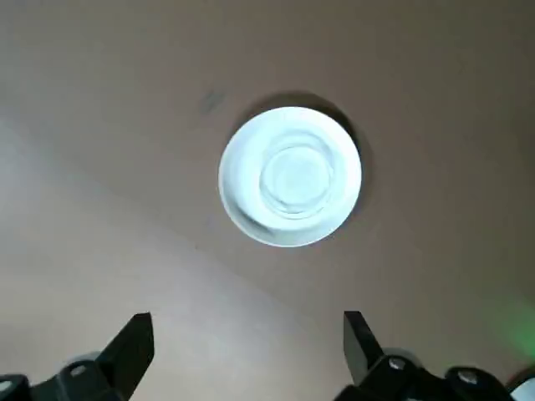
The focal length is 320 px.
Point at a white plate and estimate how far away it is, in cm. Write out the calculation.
Location: (290, 171)
Endpoints: (219, 177), (360, 177)
Size in pixels = 360 - 219 = 141 px
Real size ~ 18.3 cm
Distance from the camera = focal length * real size / size in pixels = 320 * 18.3 / 141 = 41.5 cm
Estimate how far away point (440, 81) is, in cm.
41.3
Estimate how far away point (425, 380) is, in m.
0.094
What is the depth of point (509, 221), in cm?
47.0
